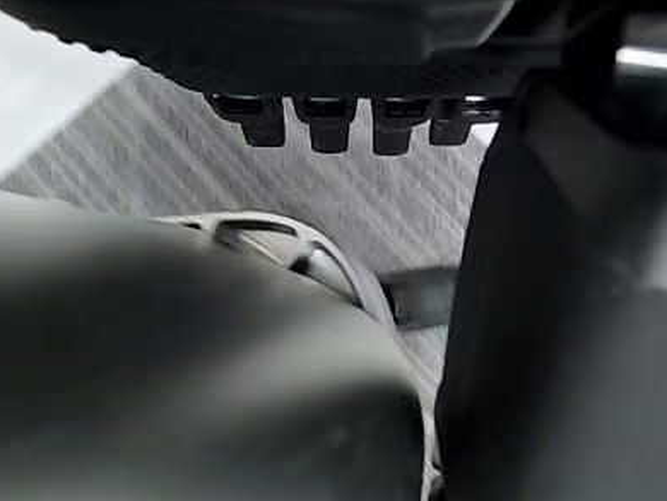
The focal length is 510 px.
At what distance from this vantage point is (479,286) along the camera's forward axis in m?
0.07

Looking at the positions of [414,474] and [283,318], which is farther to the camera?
[283,318]

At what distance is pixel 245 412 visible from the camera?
3.41 inches

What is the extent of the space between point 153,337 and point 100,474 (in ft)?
0.15

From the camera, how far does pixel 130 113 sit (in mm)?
625

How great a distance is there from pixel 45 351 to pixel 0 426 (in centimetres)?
2.5

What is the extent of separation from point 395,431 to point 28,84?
1.869ft

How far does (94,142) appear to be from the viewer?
626mm

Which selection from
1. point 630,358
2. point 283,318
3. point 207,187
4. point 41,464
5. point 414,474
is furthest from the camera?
point 207,187

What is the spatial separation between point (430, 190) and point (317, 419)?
516mm

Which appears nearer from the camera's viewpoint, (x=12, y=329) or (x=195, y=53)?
(x=195, y=53)

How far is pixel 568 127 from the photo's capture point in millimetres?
49

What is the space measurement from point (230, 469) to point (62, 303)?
0.188 feet

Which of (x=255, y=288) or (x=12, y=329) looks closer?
(x=12, y=329)

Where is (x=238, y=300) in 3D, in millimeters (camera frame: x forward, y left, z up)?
(139, 25, -13)

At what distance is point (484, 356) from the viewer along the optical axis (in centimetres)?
6.4

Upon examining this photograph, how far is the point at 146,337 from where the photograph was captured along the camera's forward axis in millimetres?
109

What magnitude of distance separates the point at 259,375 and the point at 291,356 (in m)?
0.01

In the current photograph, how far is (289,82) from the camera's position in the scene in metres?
0.07

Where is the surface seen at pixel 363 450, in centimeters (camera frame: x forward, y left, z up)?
(8.8, -0.5, -3.4)

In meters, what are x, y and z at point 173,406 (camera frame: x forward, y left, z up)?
(0.087, 0.026, -0.025)

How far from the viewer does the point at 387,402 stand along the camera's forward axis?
0.335 ft

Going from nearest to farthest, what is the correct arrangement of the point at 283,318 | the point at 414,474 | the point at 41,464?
the point at 41,464
the point at 414,474
the point at 283,318
